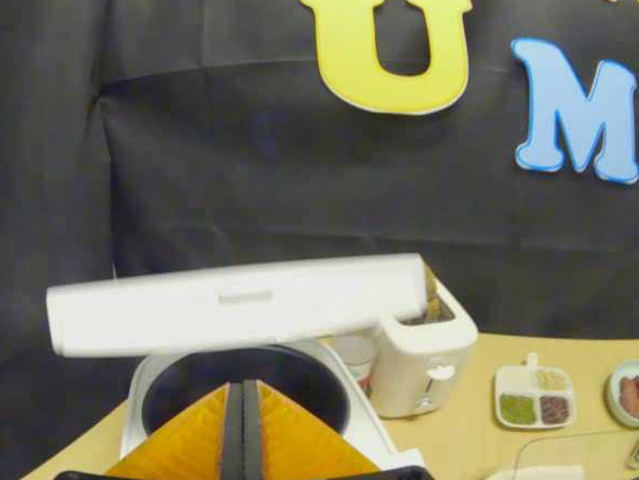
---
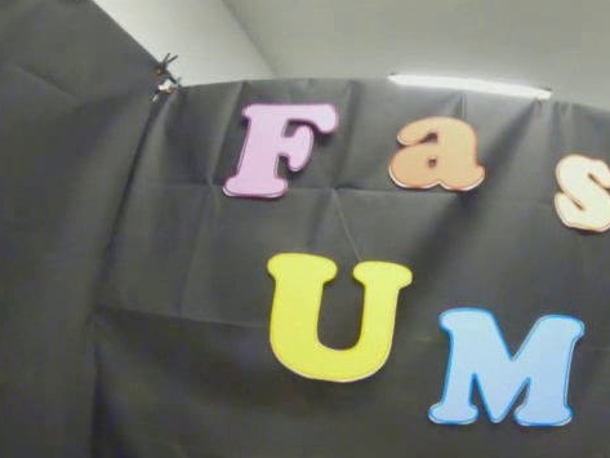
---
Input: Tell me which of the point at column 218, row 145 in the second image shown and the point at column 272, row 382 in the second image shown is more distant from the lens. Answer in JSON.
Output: {"value": "point at column 218, row 145 in the second image shown"}
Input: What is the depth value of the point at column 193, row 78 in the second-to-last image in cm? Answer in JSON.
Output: {"value_cm": 71.6}
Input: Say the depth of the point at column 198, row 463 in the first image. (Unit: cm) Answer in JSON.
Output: {"value_cm": 8.0}
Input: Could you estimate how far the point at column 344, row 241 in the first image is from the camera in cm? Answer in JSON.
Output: {"value_cm": 78.8}
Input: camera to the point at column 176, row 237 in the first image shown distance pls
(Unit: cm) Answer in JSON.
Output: {"value_cm": 86.6}
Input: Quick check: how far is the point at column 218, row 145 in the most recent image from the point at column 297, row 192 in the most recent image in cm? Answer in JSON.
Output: {"value_cm": 33.5}
